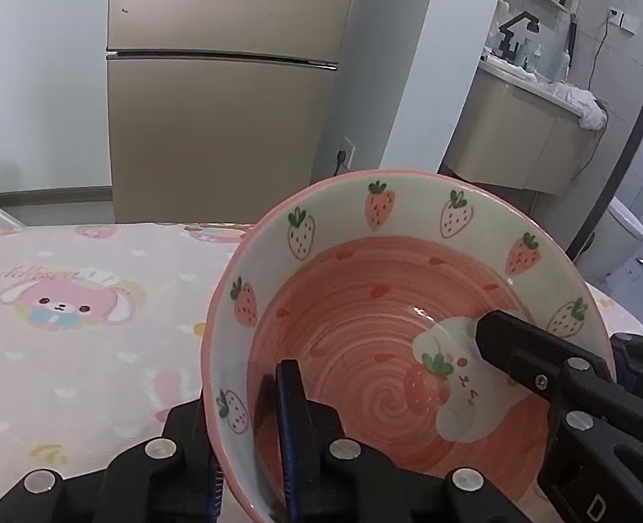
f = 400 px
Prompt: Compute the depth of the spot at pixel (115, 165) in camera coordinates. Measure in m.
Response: about 0.836 meters

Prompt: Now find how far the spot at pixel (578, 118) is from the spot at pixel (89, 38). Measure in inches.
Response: about 72.5 inches

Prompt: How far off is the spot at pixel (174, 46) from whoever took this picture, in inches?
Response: about 27.7 inches

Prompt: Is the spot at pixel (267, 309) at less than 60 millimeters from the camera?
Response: no

